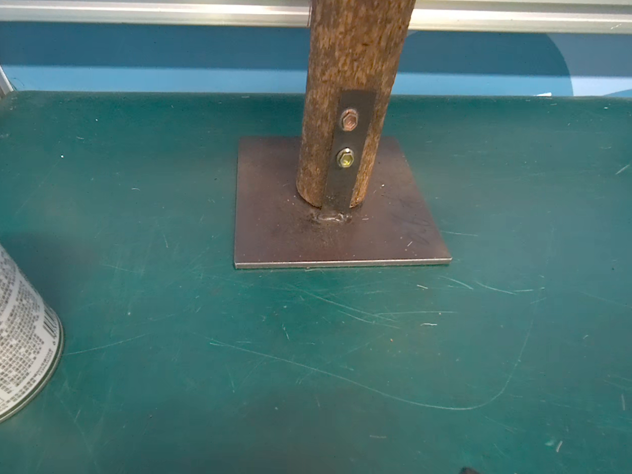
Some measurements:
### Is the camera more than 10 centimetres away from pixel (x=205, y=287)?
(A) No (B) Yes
(B)

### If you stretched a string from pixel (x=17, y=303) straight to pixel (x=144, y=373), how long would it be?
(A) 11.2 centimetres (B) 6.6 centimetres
(B)

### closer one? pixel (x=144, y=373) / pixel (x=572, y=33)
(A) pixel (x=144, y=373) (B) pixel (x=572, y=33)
(A)

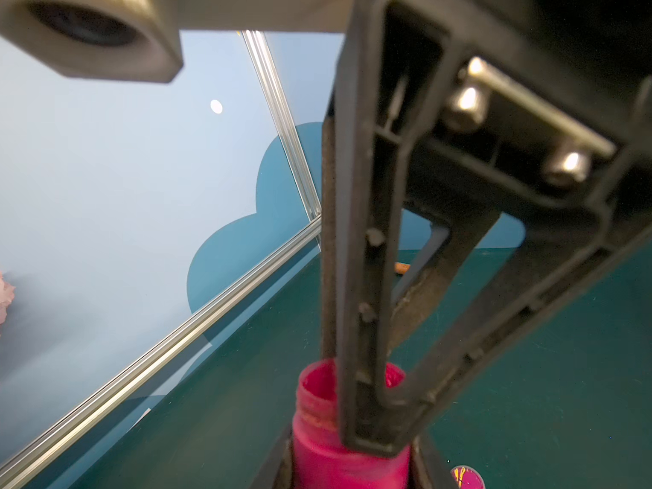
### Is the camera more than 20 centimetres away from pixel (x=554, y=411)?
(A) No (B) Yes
(B)

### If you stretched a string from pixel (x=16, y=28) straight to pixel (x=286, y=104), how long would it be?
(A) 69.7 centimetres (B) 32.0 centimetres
(A)

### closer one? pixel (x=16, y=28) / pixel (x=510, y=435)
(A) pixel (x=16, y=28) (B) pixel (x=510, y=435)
(A)

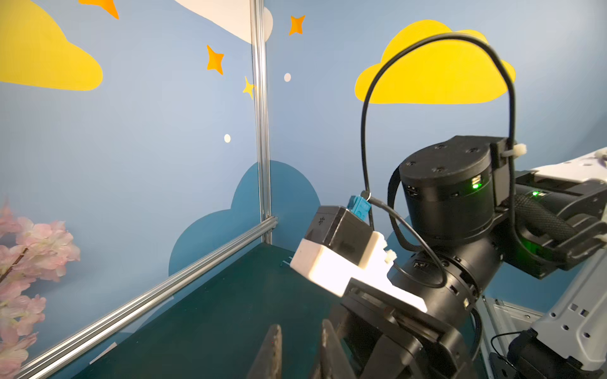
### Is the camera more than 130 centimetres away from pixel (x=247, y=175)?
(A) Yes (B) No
(B)

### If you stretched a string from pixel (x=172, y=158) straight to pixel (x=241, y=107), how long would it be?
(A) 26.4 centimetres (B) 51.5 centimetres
(A)

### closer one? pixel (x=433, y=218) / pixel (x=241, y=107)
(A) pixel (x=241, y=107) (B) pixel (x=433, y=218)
(B)

